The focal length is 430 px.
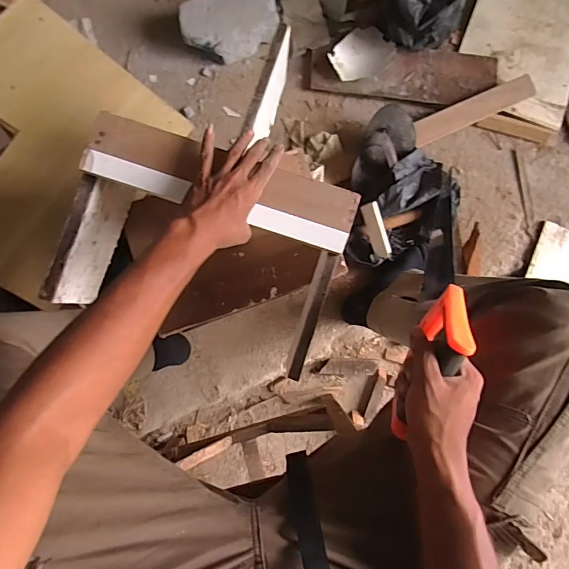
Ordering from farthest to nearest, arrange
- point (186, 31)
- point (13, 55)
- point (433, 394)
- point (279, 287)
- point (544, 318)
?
point (186, 31) > point (13, 55) > point (279, 287) > point (544, 318) > point (433, 394)

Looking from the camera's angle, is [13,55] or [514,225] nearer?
[13,55]

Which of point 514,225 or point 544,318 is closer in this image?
point 544,318

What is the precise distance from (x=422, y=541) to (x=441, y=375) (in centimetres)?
14.8

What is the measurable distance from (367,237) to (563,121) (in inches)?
21.33

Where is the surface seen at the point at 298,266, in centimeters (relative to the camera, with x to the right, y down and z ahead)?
(2.5, -3.0, 71.2)

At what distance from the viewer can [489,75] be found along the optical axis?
37.36 inches

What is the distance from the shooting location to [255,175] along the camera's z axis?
0.52m

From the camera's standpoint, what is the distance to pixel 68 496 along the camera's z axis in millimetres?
397

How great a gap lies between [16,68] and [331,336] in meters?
0.79

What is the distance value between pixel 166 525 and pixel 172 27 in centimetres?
96.4

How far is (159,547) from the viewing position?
0.40 metres

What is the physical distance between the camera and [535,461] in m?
0.40

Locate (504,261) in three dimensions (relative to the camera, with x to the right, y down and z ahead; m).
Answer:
(0.491, -0.052, 0.954)

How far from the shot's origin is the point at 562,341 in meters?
0.43

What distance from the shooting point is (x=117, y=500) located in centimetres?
42.0

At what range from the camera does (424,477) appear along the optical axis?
396mm

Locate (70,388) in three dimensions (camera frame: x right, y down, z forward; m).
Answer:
(-0.162, 0.079, 0.332)

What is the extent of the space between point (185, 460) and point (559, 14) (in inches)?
49.41

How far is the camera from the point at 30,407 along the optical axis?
1.026 ft

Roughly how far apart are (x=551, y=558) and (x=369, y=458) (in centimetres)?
83.9

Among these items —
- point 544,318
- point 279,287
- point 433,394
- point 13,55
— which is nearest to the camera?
point 433,394

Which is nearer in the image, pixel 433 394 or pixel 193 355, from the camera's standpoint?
pixel 433 394
